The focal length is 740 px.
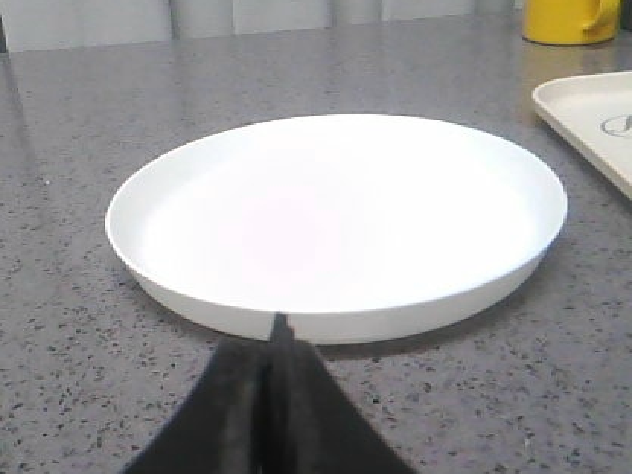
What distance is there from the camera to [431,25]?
67.9cm

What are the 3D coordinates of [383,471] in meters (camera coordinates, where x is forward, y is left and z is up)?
(0.081, -0.007, -0.025)

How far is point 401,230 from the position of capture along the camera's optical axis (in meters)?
0.320

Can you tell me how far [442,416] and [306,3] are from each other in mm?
537

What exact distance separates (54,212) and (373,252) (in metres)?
0.163

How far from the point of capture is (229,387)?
0.100 m

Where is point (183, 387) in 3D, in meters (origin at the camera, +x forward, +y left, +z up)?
(0.236, 0.042, -0.048)

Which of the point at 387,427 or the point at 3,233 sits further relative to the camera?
the point at 3,233

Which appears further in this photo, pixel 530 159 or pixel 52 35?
pixel 52 35

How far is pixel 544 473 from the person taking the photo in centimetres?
20.0

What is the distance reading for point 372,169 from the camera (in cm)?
37.6

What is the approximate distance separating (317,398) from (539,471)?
12.5 centimetres

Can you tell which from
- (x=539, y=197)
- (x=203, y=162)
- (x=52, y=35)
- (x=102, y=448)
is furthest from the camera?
(x=52, y=35)

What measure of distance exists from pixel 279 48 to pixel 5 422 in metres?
0.472

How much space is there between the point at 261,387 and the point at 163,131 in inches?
14.80

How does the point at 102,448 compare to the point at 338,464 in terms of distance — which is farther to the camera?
the point at 102,448

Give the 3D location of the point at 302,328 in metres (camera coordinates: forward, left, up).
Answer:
(0.246, 0.005, -0.030)

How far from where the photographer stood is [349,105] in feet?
1.600

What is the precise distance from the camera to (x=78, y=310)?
0.279 metres

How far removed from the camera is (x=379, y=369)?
241mm

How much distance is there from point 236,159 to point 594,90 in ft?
0.730

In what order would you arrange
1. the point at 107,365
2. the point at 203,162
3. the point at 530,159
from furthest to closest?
the point at 203,162 > the point at 530,159 > the point at 107,365

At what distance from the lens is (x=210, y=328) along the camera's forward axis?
0.259 meters
